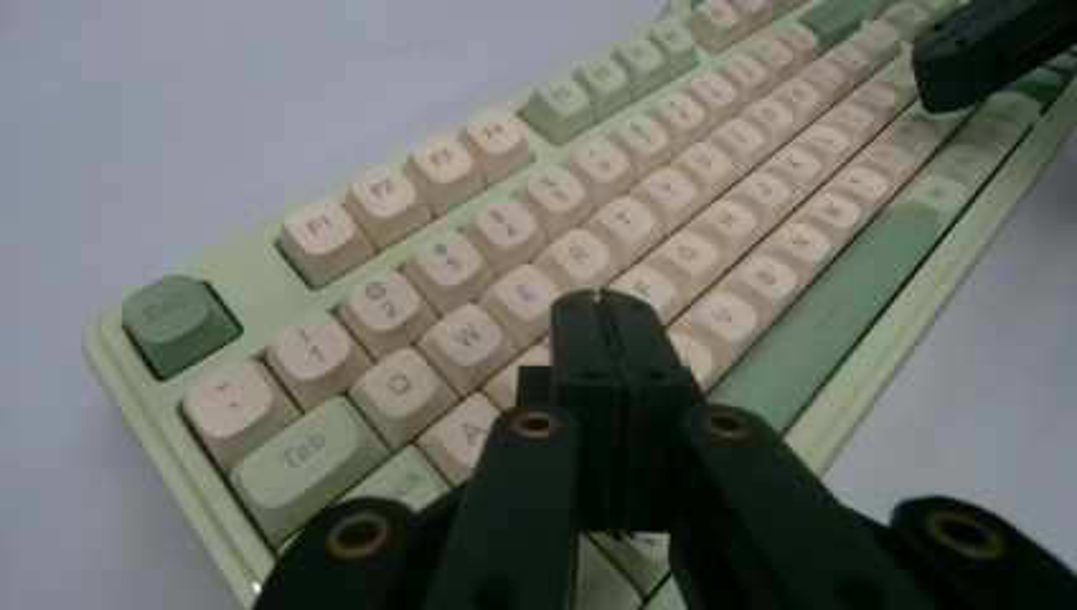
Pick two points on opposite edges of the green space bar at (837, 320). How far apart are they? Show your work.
True span ≈ 1.8 cm
Endpoints: (805, 291), (857, 339)
Span in pixels = √((857 − 805)² + (339 − 291)²) = 71 px
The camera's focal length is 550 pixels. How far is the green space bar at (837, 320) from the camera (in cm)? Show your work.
Depth = focal length × true span / span in pixels = 550 × 1.8 / 71 = 13.9 cm
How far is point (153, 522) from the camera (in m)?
0.131
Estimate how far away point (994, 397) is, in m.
0.164
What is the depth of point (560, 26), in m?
0.270
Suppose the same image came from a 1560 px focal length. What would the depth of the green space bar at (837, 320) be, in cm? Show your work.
Depth = focal length × true span / span in pixels = 1560 × 1.8 / 71 = 39.5 cm
